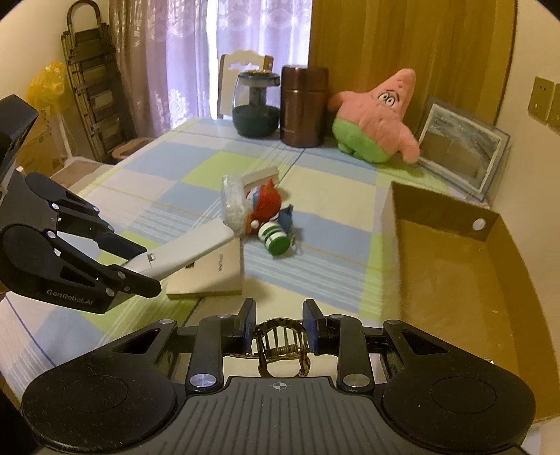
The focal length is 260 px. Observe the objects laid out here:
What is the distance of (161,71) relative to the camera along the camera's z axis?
142.4cm

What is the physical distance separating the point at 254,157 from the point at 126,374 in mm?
527

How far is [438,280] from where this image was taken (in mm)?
301

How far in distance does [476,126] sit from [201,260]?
1.988ft

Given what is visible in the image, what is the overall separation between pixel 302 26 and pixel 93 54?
161.9cm

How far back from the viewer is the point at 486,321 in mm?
249

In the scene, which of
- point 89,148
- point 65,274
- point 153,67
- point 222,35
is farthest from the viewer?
point 89,148

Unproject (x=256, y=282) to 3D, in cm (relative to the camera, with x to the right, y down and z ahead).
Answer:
(-2.6, 4.7, 29.9)

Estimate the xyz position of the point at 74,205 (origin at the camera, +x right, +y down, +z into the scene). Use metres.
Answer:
(-0.179, -0.032, 0.175)

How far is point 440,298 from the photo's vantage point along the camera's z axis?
280 mm

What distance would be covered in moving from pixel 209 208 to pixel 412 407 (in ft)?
1.292

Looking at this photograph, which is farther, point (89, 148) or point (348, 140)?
point (89, 148)

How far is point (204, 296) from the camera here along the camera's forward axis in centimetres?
28.0

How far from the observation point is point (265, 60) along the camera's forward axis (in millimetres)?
1017

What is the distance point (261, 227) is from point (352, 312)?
154 mm

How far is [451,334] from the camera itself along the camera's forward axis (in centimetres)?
24.3

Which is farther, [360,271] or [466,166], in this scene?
[466,166]

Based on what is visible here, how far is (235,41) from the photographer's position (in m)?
1.207

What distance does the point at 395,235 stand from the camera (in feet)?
0.877

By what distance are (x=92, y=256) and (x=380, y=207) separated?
18.15 inches

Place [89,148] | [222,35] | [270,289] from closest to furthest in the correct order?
[270,289] < [222,35] < [89,148]

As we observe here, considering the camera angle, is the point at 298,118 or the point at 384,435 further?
the point at 298,118

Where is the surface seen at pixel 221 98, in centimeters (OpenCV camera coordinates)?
(-33.4, -82.1, 131.8)
